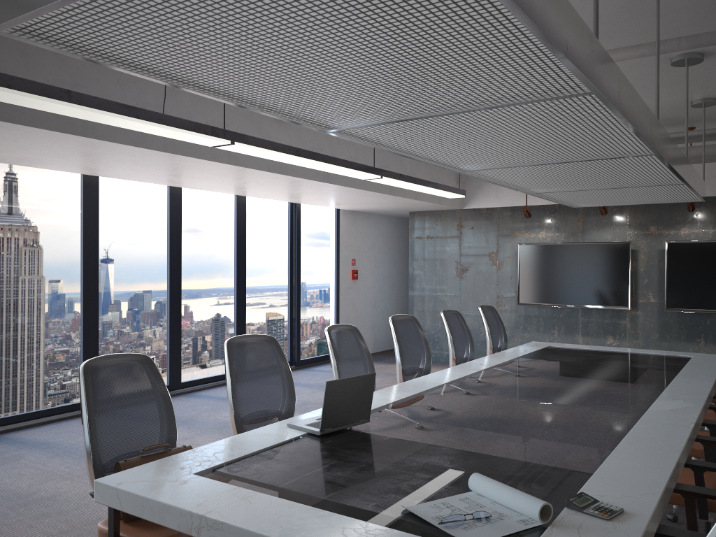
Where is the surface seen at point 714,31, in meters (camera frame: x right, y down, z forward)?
(2.41, -1.60, 4.18)

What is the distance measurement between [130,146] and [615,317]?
6.97 metres

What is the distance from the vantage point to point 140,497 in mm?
2302

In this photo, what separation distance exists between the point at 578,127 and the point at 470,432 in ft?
5.44

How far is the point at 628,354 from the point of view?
602cm

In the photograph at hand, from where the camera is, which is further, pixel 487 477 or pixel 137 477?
pixel 137 477

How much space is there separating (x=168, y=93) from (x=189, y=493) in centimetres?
380

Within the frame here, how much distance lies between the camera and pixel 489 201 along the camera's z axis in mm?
9917

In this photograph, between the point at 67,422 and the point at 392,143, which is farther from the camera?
the point at 67,422

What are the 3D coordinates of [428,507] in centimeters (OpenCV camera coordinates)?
(25, 85, 219)

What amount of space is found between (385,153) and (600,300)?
3.75 metres

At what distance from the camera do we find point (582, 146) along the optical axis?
367 cm

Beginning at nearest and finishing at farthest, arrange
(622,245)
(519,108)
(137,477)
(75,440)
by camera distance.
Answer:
(137,477) < (519,108) < (75,440) < (622,245)

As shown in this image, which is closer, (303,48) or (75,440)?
(303,48)

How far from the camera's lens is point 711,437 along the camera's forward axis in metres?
3.50

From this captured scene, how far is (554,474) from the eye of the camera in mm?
2554

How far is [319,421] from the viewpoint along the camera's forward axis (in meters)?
3.31

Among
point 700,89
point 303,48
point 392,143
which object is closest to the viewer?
point 303,48

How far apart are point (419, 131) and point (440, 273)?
725 centimetres

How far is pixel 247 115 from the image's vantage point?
5973mm

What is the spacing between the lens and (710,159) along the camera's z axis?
6.94 m

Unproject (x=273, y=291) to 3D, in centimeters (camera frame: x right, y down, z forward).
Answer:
(-126, 34, 922)

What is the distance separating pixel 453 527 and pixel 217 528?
786 millimetres
